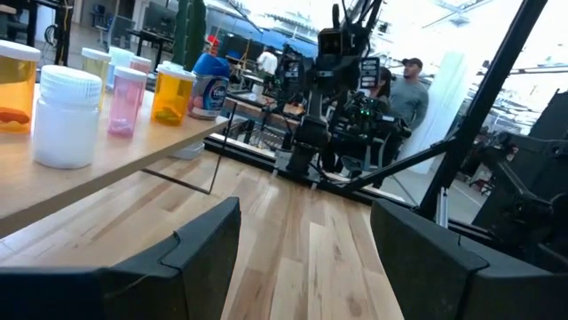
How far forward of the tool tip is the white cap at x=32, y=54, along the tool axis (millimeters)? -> Roughly 122 mm ahead of the tips.
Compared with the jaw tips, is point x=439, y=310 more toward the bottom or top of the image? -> Point x=439, y=310 is closer to the bottom edge than the jaw tips.
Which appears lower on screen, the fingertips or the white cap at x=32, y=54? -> In the camera image, the fingertips appear lower than the white cap at x=32, y=54.
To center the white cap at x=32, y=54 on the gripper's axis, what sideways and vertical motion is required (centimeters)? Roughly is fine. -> Move 19 cm to the left and 6 cm up.
